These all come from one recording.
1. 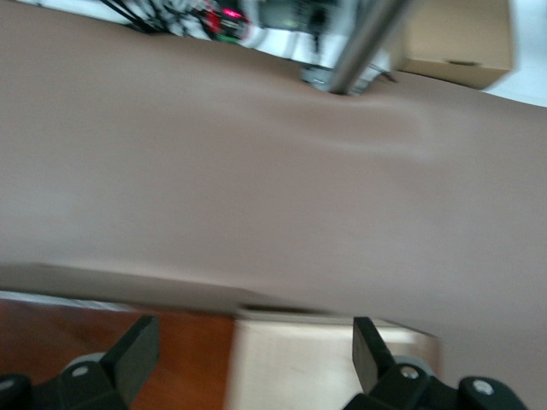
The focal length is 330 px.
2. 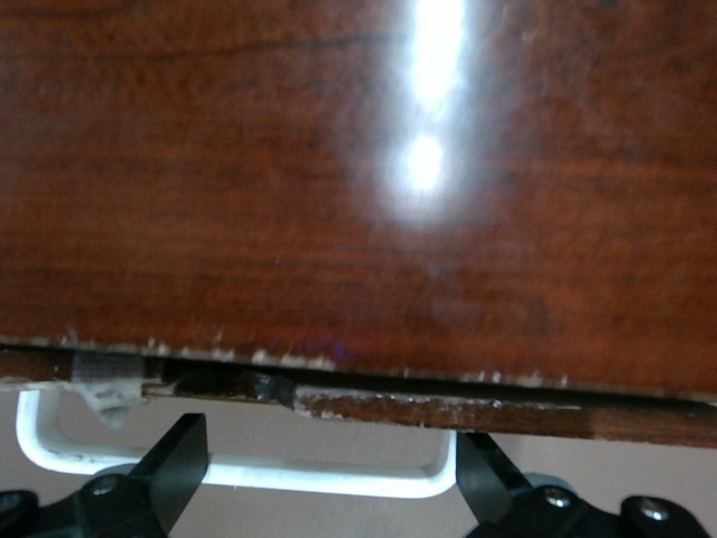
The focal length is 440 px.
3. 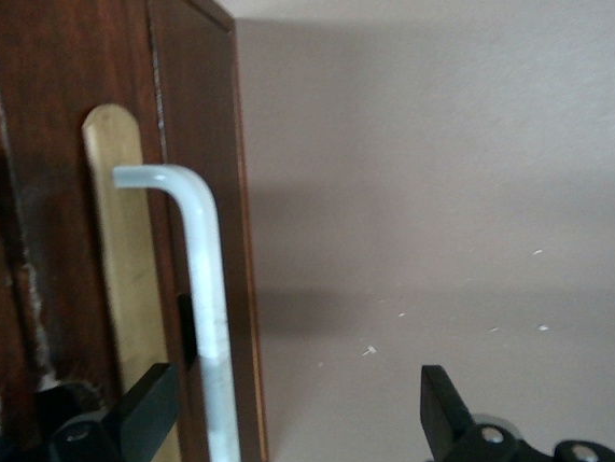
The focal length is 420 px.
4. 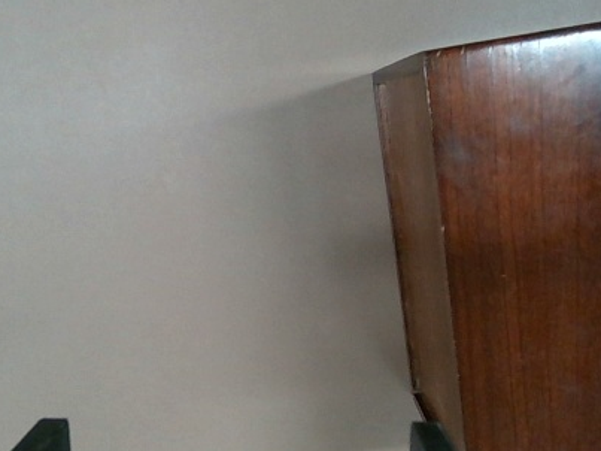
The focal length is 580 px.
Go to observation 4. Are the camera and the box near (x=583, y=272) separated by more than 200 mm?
yes
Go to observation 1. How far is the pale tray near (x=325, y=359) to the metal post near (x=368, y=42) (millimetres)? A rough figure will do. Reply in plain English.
Looks like 332 mm.
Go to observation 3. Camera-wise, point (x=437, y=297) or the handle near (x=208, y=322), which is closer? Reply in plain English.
The handle near (x=208, y=322), I think.
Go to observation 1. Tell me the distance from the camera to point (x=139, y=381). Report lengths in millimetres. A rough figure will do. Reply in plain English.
About 131 mm.
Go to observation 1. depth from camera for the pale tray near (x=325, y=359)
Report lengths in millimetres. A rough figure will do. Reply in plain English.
The depth is 330 mm.
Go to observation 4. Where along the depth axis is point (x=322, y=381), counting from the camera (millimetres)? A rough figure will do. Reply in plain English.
The camera is 633 mm from point (x=322, y=381).
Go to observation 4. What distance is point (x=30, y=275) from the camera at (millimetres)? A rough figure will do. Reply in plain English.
I'd say 603 mm.
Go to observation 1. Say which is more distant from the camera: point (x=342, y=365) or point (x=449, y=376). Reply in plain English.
point (x=449, y=376)
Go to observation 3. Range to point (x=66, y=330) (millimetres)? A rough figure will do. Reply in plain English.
127 mm, roughly.
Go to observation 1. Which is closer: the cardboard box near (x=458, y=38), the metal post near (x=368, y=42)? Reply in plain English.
The closer one is the metal post.
